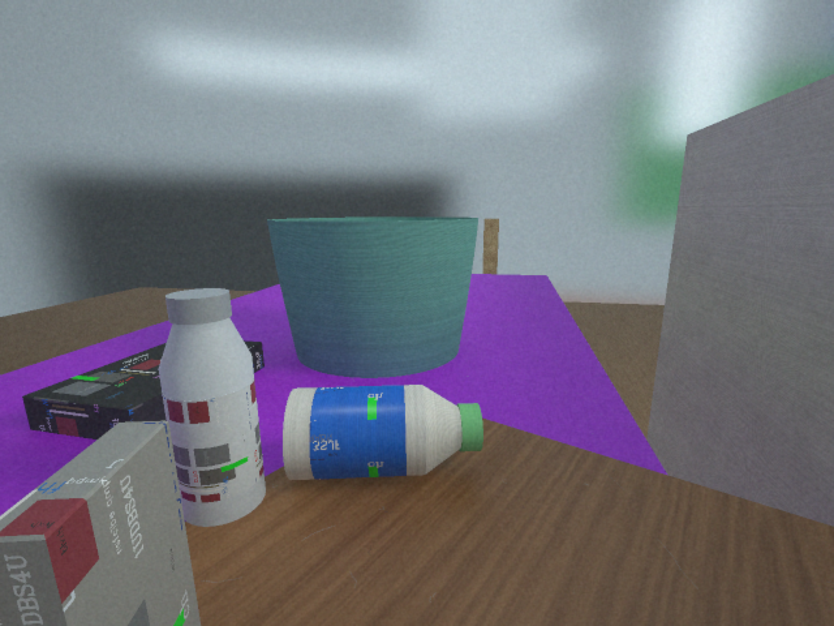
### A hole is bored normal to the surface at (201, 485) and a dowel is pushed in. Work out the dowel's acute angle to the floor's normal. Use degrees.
90°

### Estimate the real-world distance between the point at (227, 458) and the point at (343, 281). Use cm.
20.8cm

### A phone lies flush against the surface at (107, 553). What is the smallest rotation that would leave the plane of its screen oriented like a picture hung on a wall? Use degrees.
0°

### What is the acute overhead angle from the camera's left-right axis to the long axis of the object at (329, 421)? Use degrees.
3°

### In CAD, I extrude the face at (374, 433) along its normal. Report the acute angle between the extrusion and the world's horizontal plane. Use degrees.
25°

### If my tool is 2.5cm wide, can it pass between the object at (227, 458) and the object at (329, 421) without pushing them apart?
no

